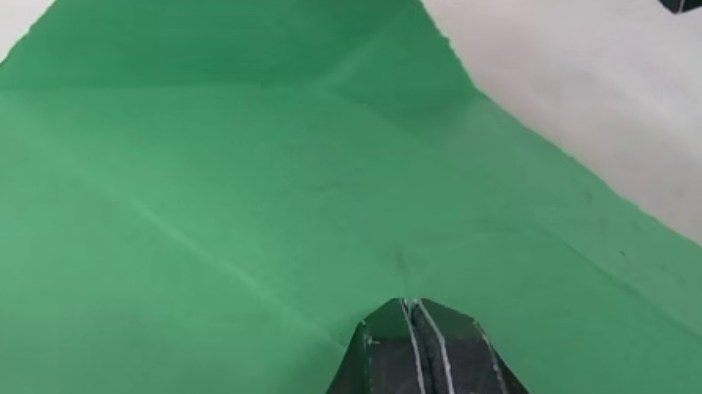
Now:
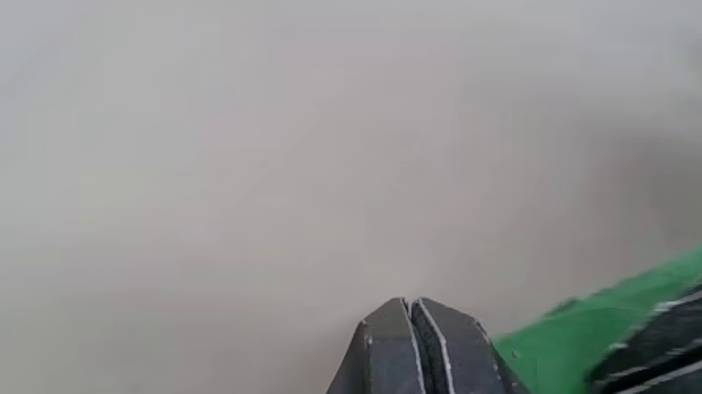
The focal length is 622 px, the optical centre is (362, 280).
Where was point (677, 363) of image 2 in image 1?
moved
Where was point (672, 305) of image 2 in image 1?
moved
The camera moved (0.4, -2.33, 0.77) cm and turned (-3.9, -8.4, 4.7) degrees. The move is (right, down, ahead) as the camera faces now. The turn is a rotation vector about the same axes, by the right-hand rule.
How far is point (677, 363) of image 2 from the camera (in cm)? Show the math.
Same point in image 1: it moved, so can't triangulate
Depth ≈ 8.8 cm
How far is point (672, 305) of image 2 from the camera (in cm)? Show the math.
Same point in image 1: it moved, so can't triangulate
Depth ≈ 9.0 cm
